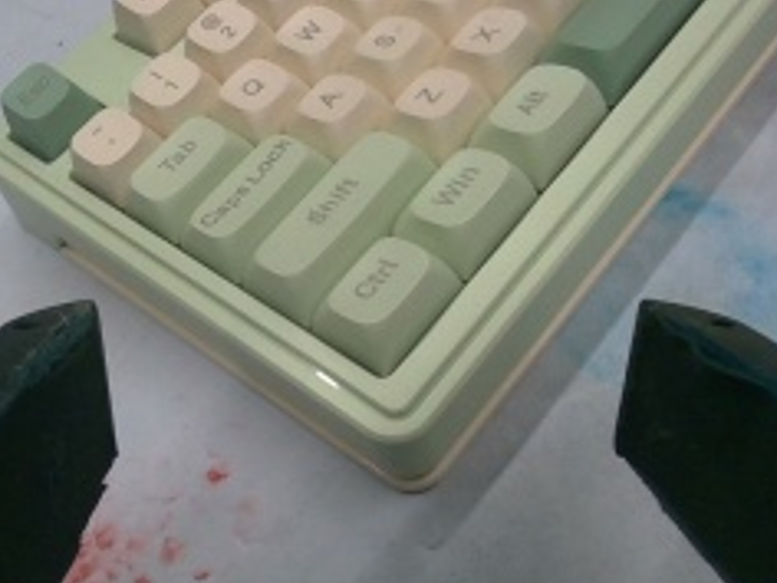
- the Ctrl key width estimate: 2 centimeters
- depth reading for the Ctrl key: 12 centimeters
